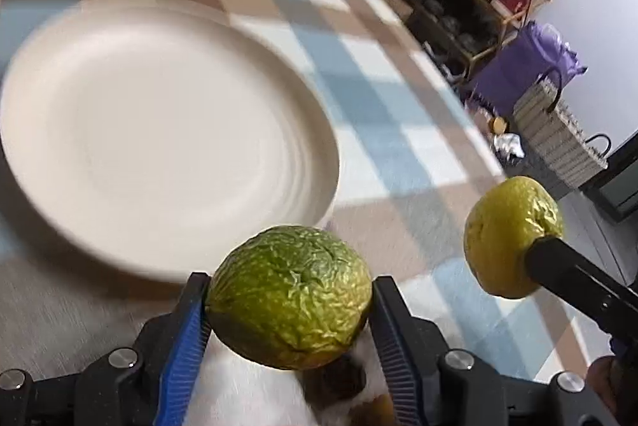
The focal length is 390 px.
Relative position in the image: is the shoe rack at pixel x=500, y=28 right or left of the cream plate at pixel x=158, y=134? Right.
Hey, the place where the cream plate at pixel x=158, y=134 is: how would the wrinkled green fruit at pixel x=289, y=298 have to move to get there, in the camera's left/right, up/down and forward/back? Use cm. 7.5 centimetres left; 5.7 centimetres up; 11.5 centimetres forward.
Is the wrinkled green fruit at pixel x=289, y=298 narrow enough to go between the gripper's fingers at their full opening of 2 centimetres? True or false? False.
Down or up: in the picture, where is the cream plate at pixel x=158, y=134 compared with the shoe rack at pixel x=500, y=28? Down.
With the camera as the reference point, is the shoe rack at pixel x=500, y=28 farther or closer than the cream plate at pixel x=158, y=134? Farther.
